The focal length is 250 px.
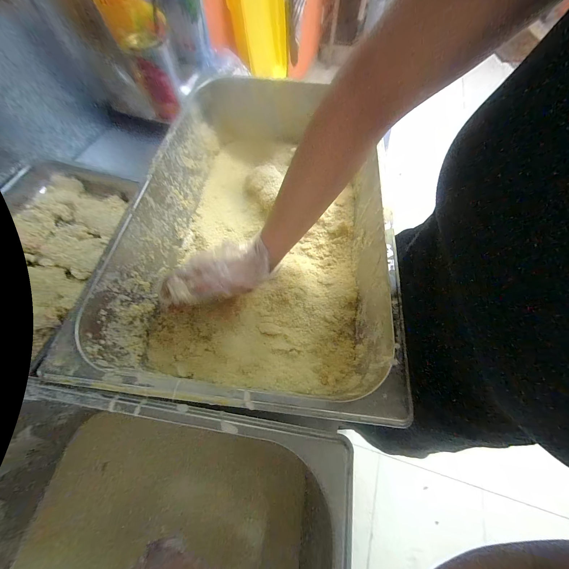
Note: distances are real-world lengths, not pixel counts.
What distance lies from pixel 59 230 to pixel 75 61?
0.353 metres

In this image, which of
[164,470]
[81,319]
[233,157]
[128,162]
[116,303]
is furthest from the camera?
[128,162]

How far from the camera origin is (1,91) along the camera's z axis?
0.415m

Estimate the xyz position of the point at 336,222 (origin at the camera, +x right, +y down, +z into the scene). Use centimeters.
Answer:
(8.9, -10.7, 42.0)

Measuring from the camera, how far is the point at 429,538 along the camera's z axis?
34.50 inches

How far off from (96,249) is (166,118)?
41.6 centimetres

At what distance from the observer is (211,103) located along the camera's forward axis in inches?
17.70

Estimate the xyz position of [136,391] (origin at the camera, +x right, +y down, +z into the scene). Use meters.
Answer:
(-0.126, 0.091, 0.208)

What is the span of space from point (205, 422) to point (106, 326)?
6.27 inches

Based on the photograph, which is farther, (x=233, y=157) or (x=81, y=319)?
(x=233, y=157)

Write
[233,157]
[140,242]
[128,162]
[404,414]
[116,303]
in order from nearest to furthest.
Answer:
[404,414] → [116,303] → [140,242] → [233,157] → [128,162]

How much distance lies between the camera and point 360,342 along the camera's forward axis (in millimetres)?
307

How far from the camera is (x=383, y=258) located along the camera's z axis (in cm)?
27.6

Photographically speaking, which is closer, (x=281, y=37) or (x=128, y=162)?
(x=128, y=162)

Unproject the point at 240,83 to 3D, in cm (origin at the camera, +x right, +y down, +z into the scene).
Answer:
(-7.7, -35.6, 43.4)

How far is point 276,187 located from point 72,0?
1.641 ft

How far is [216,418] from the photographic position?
0.199 meters

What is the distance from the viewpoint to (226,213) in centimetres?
47.3

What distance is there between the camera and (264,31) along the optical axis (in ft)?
3.065

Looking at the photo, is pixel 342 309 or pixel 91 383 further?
pixel 342 309

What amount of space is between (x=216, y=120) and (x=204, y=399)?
49.5 cm

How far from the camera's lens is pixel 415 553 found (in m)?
0.856

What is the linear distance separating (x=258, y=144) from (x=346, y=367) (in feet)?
1.515
